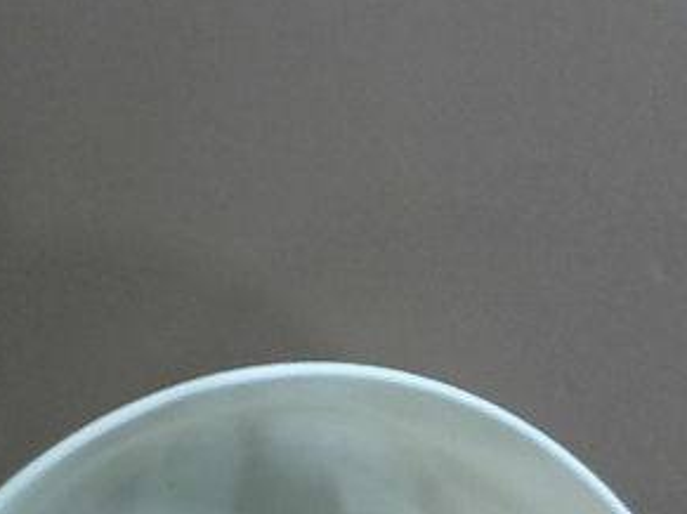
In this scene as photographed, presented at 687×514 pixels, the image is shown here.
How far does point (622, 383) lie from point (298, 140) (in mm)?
76

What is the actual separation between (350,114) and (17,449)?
8.3cm

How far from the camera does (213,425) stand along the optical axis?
0.186 meters

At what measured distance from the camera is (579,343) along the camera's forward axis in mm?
212

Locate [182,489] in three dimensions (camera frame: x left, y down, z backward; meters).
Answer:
(0.027, 0.039, -0.187)

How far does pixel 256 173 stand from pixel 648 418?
0.087 m

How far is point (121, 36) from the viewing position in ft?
0.632

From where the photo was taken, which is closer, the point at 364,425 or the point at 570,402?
the point at 364,425

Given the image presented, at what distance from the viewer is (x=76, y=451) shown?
0.172 metres

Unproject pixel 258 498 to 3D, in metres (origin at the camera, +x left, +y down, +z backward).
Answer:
(0.015, 0.041, -0.191)

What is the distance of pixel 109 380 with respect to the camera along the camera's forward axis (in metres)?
0.192

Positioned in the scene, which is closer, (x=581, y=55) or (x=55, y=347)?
(x=55, y=347)

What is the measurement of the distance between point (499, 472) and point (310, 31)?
0.276 feet

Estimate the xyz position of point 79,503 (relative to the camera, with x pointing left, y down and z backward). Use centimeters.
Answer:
(4.3, 4.0, -18.1)

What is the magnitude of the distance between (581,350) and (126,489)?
87 mm

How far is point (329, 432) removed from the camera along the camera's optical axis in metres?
0.191

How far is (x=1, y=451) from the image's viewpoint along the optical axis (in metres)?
0.188

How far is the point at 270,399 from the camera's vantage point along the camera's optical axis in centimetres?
18.3

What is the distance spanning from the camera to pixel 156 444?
0.604ft

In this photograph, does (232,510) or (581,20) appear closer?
(232,510)

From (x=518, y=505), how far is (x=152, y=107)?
92mm
